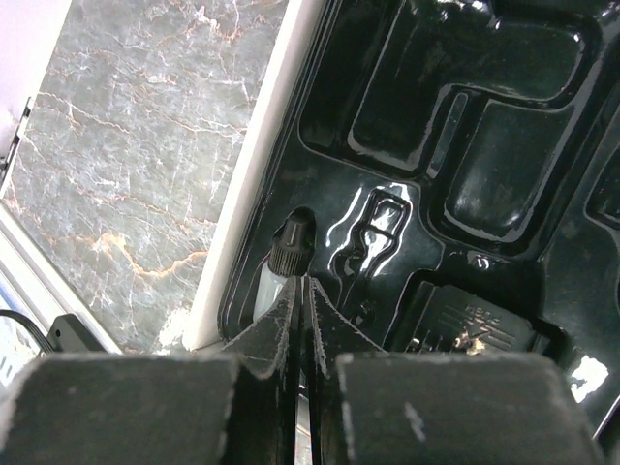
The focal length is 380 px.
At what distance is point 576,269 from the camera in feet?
0.405

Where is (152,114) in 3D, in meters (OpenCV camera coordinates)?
(-0.107, -0.082, 0.259)

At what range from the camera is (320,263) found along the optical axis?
0.153 metres

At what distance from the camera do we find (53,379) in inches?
1.29

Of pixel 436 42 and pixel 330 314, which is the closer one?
pixel 330 314

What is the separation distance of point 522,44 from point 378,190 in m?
0.084

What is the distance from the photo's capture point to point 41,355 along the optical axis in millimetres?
289

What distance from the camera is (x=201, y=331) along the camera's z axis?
16.8cm

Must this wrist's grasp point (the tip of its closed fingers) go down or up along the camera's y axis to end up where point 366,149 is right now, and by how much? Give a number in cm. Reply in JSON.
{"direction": "up", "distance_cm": 5.6}

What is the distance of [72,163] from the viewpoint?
296 mm

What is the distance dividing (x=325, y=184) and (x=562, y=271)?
90mm

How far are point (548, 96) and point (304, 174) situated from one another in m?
0.100

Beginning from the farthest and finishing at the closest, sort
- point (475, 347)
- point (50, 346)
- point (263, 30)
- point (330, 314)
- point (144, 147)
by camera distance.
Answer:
point (50, 346), point (144, 147), point (263, 30), point (475, 347), point (330, 314)

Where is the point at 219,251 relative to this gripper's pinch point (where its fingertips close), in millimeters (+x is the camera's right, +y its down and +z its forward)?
(-35, -13, 8)

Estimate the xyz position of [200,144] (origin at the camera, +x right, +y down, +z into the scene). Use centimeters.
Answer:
(-6.9, -5.7, 24.2)

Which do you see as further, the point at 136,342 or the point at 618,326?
the point at 136,342

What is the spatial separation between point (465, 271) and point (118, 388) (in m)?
0.129

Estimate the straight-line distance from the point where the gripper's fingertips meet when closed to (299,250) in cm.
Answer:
1.4

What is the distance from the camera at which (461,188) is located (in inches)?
5.79

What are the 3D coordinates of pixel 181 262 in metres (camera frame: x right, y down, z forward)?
(-0.084, 0.019, 0.251)

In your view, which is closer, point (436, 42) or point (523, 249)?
point (523, 249)

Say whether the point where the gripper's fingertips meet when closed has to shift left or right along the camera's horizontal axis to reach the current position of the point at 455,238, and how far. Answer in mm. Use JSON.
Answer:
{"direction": "right", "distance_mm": 57}

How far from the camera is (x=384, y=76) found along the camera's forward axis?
16.4cm

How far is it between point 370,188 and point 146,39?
209mm

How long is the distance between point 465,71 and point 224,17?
15.3cm

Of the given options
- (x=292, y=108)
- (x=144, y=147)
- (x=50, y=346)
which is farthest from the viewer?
(x=50, y=346)

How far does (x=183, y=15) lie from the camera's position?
0.245 metres
